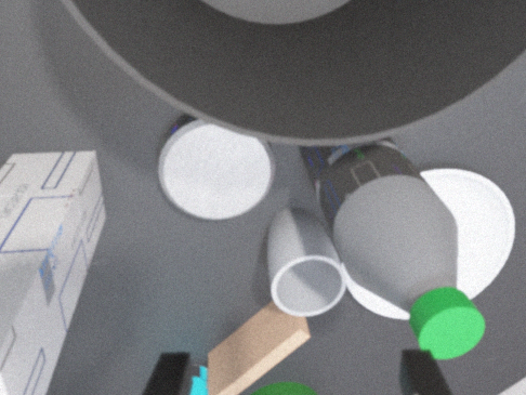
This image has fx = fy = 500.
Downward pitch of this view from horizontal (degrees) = 59
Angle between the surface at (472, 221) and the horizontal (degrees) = 0
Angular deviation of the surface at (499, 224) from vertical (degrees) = 44
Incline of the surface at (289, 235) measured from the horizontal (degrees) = 86
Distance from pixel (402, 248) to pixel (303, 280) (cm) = 18
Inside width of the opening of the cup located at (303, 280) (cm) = 5
